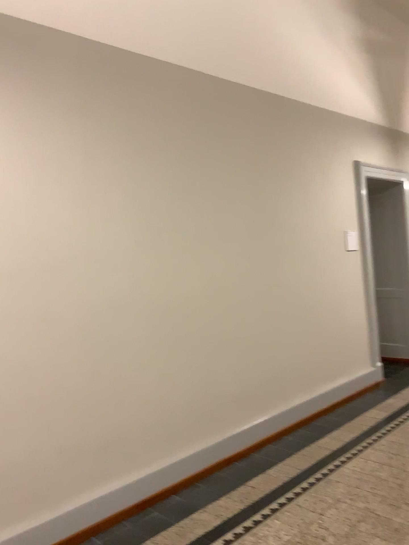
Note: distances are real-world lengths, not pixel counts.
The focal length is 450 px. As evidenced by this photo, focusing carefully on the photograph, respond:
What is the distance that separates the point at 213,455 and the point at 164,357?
34.2 inches

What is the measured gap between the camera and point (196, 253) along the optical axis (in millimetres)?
3408

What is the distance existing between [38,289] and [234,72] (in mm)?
2477

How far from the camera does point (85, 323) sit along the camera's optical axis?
2746 millimetres

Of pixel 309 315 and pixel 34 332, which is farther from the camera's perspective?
pixel 309 315

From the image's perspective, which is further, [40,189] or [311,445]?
[311,445]

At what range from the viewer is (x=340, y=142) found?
4953 mm

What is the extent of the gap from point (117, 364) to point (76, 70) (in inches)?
72.9

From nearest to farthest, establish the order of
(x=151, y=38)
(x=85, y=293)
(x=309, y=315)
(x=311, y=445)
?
(x=85, y=293), (x=151, y=38), (x=311, y=445), (x=309, y=315)

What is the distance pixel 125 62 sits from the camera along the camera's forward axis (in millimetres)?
3053

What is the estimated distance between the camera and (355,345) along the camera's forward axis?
4926 mm

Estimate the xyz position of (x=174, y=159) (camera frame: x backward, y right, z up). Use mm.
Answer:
(-3311, -211, 783)

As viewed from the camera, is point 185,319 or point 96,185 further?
point 185,319

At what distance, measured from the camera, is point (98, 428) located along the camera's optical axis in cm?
277

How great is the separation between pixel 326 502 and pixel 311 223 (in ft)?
8.40

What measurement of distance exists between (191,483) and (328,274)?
2.48 meters

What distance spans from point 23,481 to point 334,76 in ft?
15.2

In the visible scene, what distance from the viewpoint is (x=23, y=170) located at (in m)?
2.54

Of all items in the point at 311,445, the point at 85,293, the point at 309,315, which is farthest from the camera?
the point at 309,315

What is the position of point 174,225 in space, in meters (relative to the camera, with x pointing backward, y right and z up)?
(-3.28, -0.21, 0.30)

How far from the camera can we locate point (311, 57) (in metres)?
4.61

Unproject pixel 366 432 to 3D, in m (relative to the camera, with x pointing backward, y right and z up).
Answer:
(-3.74, 1.35, -1.37)

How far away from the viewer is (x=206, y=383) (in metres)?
3.42
